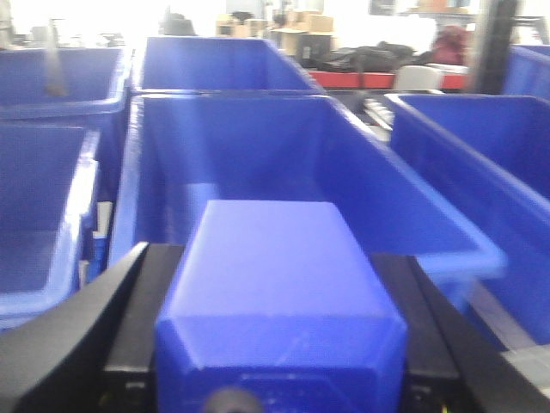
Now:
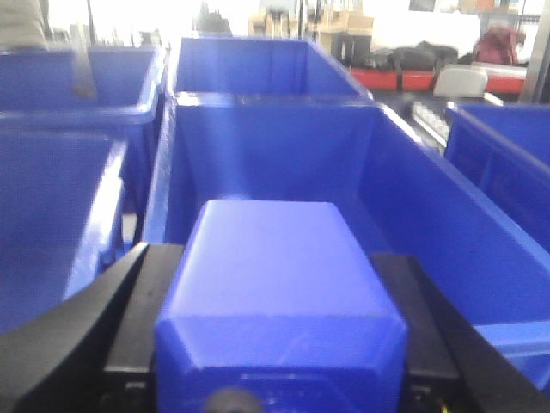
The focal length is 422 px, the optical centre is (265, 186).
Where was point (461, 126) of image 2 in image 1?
[399, 114]
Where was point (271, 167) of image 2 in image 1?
[234, 155]
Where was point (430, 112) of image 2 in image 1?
[381, 105]
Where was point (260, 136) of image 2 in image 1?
[223, 126]
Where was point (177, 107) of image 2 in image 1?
[145, 100]
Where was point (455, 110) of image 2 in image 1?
[393, 99]
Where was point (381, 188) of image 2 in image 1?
[333, 171]
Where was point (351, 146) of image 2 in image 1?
[306, 135]
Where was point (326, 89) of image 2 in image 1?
[285, 84]
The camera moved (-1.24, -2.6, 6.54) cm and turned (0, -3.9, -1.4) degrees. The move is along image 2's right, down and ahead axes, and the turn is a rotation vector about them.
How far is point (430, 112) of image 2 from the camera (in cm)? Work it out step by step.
In image 1: (381, 105)
Lens distortion: small
With the camera's turn undone = (381, 105) rotated by (0, 3.9, 1.4) degrees = (415, 107)
Parallax in x = 415 - 430 = -15 px
Pixels from centre = 415 - 265 = 150 px
Depth = (focal length * move right - pixels from centre * move ahead) / parallax = (422 * (-1.24) - 150 * 6.54) / (-15) = (-523.28 - 981) / (-15) = -1504.28 / (-15) = 100.3 cm
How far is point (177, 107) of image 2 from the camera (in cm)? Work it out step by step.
In image 1: (145, 100)
Lens distortion: small
With the camera's turn undone = (145, 100) rotated by (0, 3.9, 1.4) degrees = (178, 99)
Parallax in y = 99 - 107 = -8 px, too small to triangulate
Depth ~ 63.9 cm
